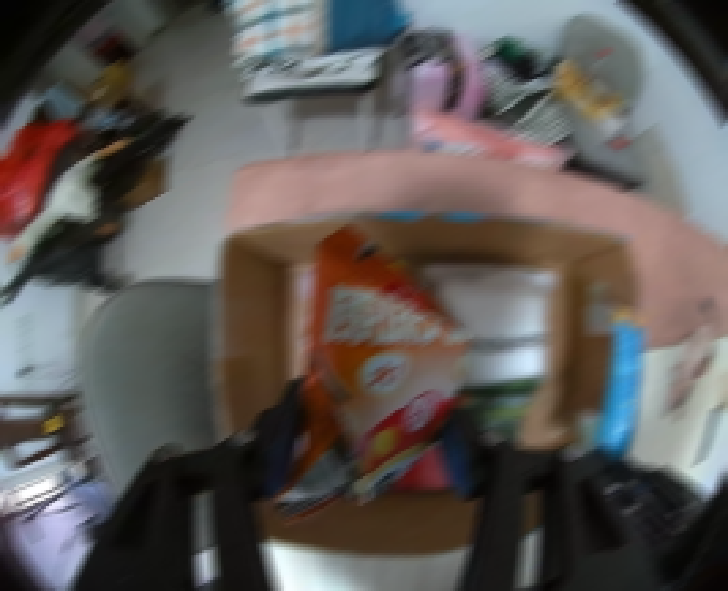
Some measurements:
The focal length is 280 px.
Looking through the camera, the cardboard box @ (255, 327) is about 21.9 cm away.
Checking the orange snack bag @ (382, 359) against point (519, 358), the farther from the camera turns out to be point (519, 358).
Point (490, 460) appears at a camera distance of 6.4 cm.
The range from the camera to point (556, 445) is 24.1 cm.
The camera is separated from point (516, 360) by 20.6 cm.
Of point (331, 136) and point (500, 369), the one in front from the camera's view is point (500, 369).
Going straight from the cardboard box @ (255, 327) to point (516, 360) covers 21.9 cm.
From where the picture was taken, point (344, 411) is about 7.4 cm away.
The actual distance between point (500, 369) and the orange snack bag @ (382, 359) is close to 17.6 cm.
